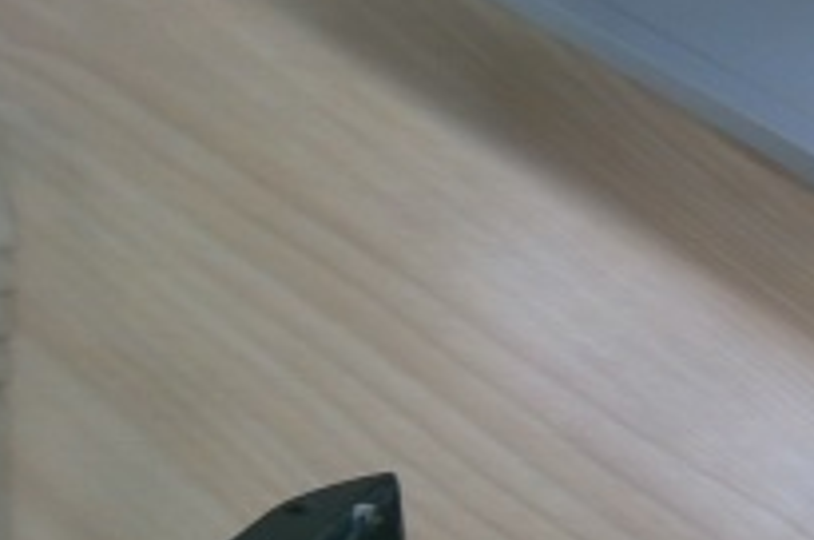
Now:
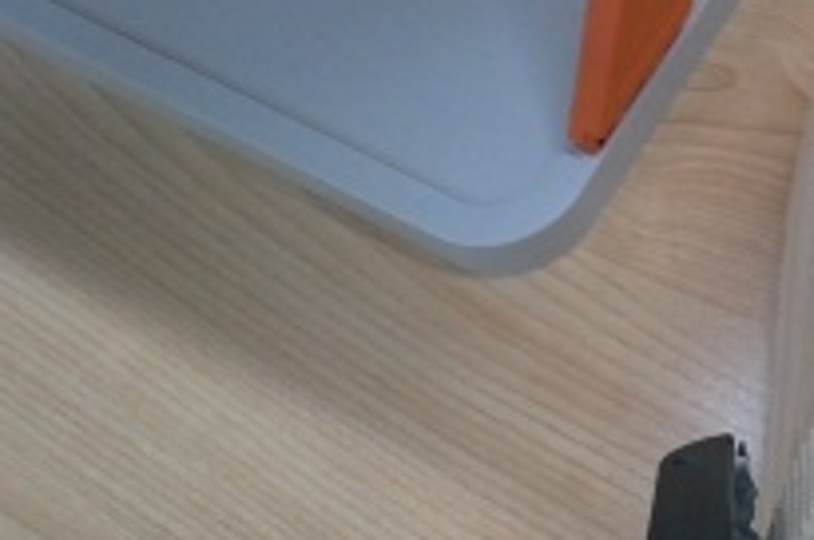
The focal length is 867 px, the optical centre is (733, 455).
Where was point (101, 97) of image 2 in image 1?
[564, 47]
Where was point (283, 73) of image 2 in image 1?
[715, 42]
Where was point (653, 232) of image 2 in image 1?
out of view
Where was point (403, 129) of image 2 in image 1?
[804, 90]
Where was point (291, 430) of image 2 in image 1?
[694, 293]
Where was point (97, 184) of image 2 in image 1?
[557, 106]
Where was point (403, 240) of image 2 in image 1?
[788, 171]
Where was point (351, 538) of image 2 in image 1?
[735, 374]
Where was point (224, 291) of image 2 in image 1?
[648, 190]
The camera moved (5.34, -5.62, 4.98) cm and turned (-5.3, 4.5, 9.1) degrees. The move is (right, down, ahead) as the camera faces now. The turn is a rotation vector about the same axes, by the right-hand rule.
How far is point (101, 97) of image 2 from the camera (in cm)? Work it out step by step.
In image 1: (564, 47)
Lens distortion: small
Corrected for the turn = (564, 47) rotated by (5.3, -4.5, -9.1) degrees = (408, -25)
Shift in x = 408 - 101 = 307 px
Pixels from centre = 408 - 733 = -325 px
Depth = (focal length × move right - pixels from centre × move ahead) / shift = (867 × 5.34 - (-325) × 4.98) / 307 = (4629.78 - (-1618.5)) / 307 = 6248.28 / 307 = 20.4 cm
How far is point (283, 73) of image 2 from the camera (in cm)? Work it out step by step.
In image 1: (715, 42)
Lens distortion: small
Corrected for the turn = (715, 42) rotated by (5.3, -4.5, -9.1) degrees = (568, -50)
Shift in x = 568 - 283 = 285 px
Pixels from centre = 568 - 733 = -165 px
Depth = (focal length × move right - pixels from centre × move ahead) / shift = (867 × 5.34 - (-165) × 4.98) / 285 = (4629.78 - (-821.7)) / 285 = 5451.48 / 285 = 19.1 cm
